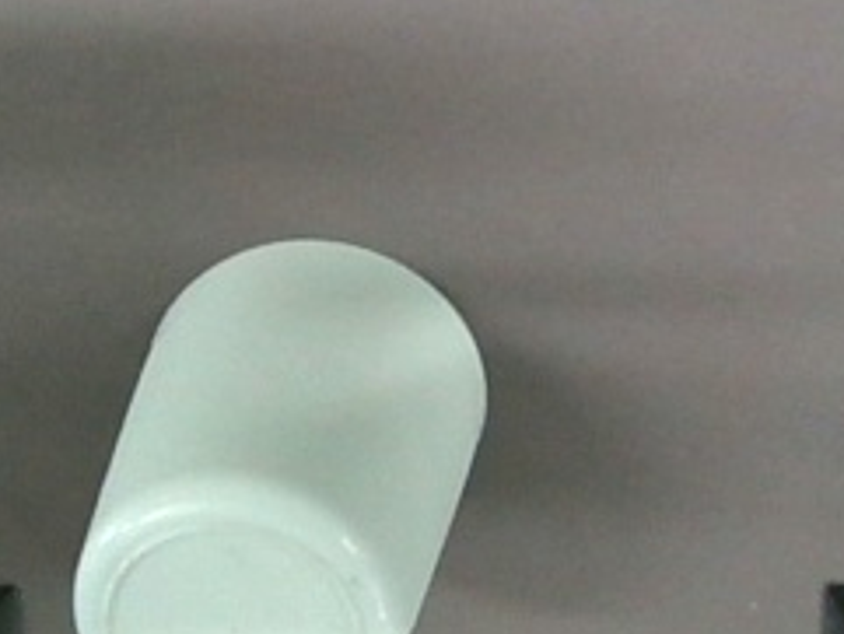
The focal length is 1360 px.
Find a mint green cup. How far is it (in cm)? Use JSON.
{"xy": [281, 499], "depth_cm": 20.4}
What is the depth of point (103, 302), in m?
0.295
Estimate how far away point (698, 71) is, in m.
0.273
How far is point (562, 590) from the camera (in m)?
0.313
